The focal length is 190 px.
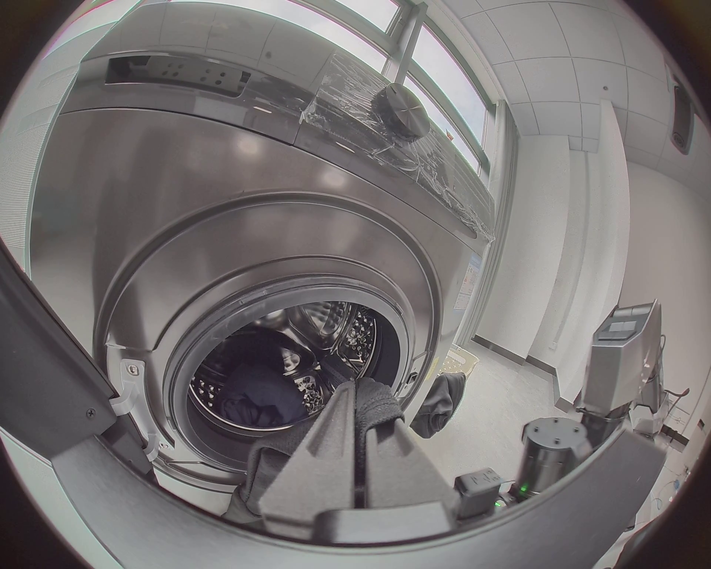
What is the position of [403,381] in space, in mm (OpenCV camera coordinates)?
(80, 165, 299)

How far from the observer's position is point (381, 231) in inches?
6.95

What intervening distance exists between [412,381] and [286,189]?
0.341 metres

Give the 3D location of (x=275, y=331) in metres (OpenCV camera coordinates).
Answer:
(-0.202, 0.121, 0.458)

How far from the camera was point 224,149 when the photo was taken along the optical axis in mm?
90

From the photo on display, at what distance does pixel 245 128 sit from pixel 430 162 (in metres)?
0.168

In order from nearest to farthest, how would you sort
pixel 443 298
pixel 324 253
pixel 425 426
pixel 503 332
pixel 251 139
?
1. pixel 251 139
2. pixel 324 253
3. pixel 443 298
4. pixel 425 426
5. pixel 503 332

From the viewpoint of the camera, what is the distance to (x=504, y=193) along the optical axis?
1542mm

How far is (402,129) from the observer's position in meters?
0.132

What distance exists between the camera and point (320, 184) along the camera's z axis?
13.2cm

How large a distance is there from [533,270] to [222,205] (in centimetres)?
241.9

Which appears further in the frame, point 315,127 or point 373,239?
point 373,239

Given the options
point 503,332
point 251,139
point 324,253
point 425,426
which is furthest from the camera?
point 503,332

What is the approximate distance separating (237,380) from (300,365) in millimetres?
233

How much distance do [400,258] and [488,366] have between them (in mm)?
1958

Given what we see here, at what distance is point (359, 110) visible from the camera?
0.384 feet

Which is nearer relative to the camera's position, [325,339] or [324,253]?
[324,253]

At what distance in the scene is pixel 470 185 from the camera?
0.231 m

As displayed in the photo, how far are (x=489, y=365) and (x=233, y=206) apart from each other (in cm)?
214.0

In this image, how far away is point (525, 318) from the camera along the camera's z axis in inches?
63.45

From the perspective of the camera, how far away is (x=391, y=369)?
0.971 ft

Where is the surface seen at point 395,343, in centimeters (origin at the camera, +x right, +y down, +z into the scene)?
(5.8, 8.6, 27.0)

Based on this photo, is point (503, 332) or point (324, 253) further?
point (503, 332)
